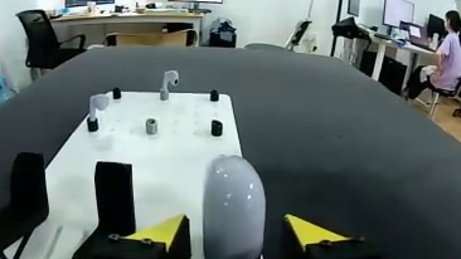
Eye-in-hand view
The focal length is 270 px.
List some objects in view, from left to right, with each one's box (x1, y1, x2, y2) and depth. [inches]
- black office chair: [16, 10, 86, 70]; 66.5 in
- white plastic hook: [160, 70, 179, 101]; 11.6 in
- computer monitor: [427, 14, 446, 38]; 88.8 in

